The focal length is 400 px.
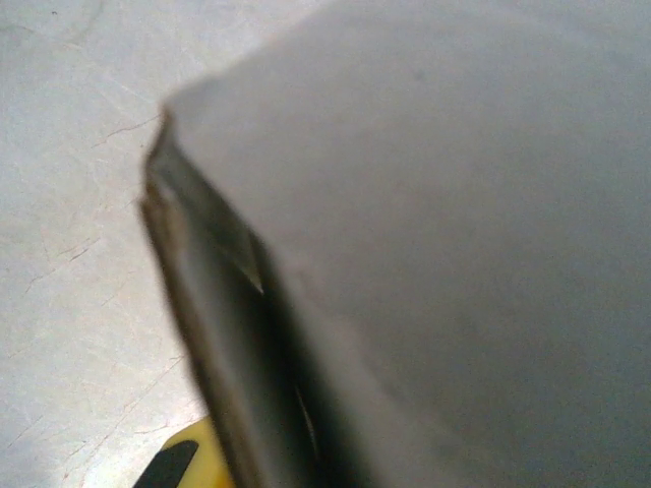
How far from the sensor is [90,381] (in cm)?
20.2

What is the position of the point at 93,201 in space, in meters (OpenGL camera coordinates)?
(-0.114, 0.022, -0.199)

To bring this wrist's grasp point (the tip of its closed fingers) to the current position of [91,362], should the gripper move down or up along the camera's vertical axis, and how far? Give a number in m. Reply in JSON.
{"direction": "down", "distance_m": 0.025}

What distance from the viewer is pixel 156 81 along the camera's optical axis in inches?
8.49

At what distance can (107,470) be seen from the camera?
0.686 feet

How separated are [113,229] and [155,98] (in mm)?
74

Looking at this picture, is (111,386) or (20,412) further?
(111,386)

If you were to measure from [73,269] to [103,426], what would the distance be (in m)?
0.084

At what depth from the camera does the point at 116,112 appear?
0.669ft

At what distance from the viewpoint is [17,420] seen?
0.605 ft

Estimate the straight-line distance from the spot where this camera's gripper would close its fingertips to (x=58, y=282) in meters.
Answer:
0.162

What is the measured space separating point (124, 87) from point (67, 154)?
0.149ft

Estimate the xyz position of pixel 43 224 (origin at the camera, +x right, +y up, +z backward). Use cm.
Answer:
(-13.1, 1.0, -18.7)

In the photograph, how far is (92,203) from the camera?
7.85 inches

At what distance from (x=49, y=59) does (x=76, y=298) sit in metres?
0.114

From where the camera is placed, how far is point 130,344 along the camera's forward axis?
213 millimetres

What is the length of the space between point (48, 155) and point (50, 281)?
60mm

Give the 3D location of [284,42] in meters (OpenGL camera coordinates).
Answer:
(-0.023, 0.131, -0.256)

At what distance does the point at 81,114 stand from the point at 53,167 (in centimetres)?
3.0

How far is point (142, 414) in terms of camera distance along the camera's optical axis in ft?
0.718

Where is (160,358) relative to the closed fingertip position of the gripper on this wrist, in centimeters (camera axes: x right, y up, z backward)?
(-9.0, -2.8, -13.1)

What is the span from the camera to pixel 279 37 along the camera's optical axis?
26.0 cm

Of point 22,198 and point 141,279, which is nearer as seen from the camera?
point 22,198
